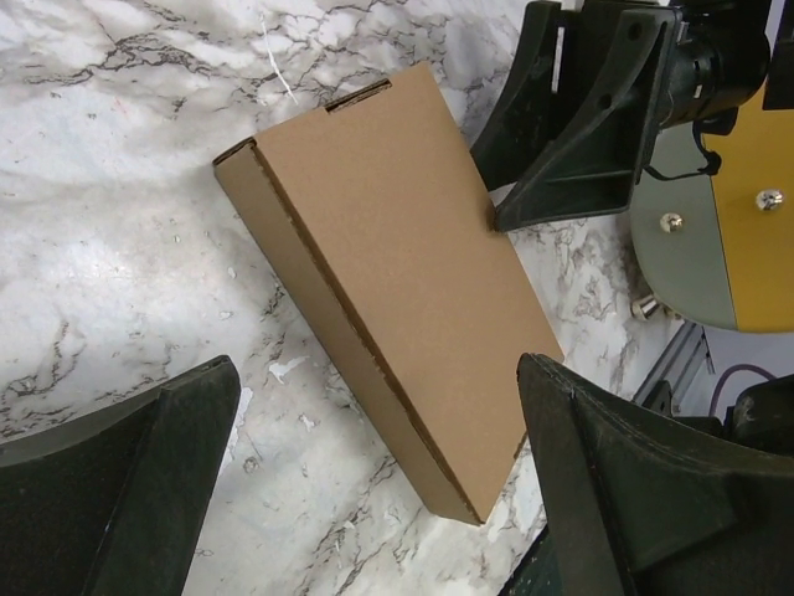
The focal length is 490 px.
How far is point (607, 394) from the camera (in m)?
0.107
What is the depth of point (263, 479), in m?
0.188
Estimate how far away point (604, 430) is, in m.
0.089
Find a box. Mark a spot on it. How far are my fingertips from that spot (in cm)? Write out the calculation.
Where the fingertips would meet: pixel (377, 365), depth ~ 14.9 cm
Box: pixel (360, 195), depth ~ 20.3 cm
Ahead = object depth - fingertip depth = 20.3 - 14.9 = 5.4 cm
Right of the fingertips ~ -1.0 cm
Down from the fingertips ~ -6.4 cm
Total distance = sqrt(ahead**2 + right**2 + down**2) = sqrt(5.4**2 + (-1.0)**2 + (-6.4)**2) = 8.4 cm
